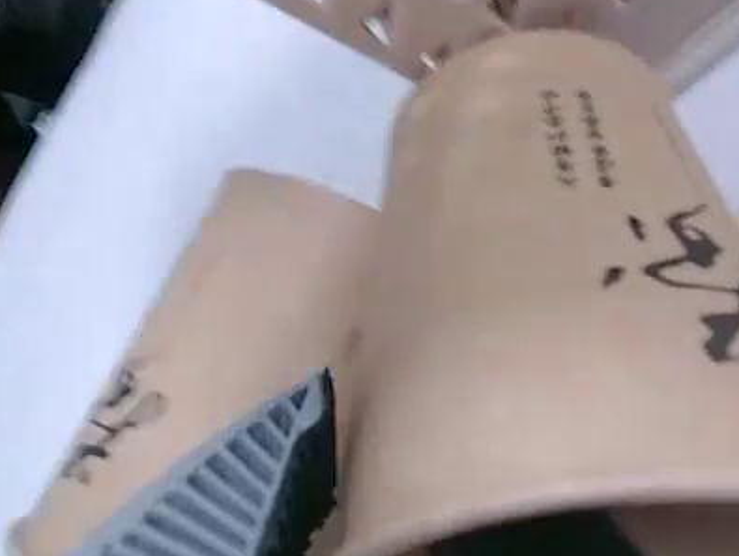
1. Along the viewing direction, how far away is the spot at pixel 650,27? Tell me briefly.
The estimated depth of the spot at pixel 650,27 from the camera is 6.6 in.
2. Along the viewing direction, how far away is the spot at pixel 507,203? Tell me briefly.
The estimated depth of the spot at pixel 507,203 from the camera is 4.4 in.
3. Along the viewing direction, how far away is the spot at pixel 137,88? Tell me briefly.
The estimated depth of the spot at pixel 137,88 from the camera is 14.1 in.
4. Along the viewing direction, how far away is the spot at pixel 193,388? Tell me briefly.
The estimated depth of the spot at pixel 193,388 from the camera is 6.1 in.
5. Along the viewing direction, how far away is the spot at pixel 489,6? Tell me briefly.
The estimated depth of the spot at pixel 489,6 from the camera is 6.0 in.
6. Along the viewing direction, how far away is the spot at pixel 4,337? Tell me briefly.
The estimated depth of the spot at pixel 4,337 from the camera is 15.1 in.
